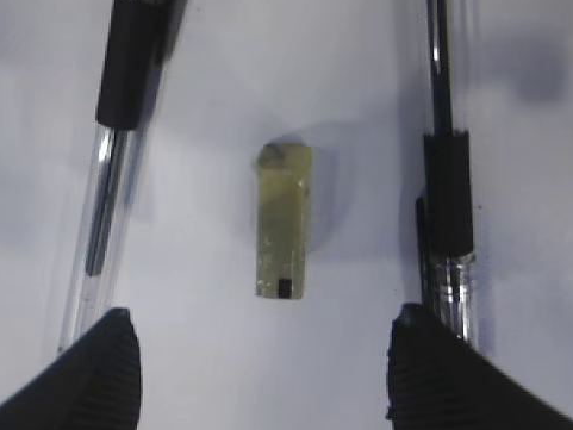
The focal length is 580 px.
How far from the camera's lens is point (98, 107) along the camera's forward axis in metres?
0.139

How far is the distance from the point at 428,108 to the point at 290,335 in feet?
0.240

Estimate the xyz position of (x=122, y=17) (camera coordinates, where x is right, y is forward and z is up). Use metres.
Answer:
(-0.037, 0.129, 0.044)

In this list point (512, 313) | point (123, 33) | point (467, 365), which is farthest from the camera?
point (512, 313)

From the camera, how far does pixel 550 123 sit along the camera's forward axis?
0.139 meters

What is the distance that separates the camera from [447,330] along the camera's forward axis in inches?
4.14

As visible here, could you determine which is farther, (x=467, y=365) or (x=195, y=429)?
(x=195, y=429)

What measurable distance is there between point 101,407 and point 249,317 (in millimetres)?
74

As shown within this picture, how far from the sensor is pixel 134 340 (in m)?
0.113

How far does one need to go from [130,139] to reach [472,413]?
10.5 centimetres

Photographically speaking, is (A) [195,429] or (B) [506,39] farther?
(A) [195,429]

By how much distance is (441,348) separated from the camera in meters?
0.097

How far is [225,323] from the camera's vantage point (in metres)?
0.167

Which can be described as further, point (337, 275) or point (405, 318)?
point (337, 275)

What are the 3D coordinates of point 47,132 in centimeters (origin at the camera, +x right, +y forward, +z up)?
(-6.2, 15.0, 2.1)

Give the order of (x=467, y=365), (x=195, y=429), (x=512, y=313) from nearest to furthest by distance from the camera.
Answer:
(x=467, y=365)
(x=512, y=313)
(x=195, y=429)

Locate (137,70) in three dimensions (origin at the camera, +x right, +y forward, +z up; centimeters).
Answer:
(-3.5, 13.5, 3.4)

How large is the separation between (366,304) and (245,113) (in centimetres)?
6.1

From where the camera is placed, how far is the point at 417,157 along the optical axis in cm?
14.4

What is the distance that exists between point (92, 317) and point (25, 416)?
0.094 m

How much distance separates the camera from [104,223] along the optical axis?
157 millimetres

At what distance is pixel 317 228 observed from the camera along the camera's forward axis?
0.154 meters

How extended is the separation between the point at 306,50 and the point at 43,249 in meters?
0.091
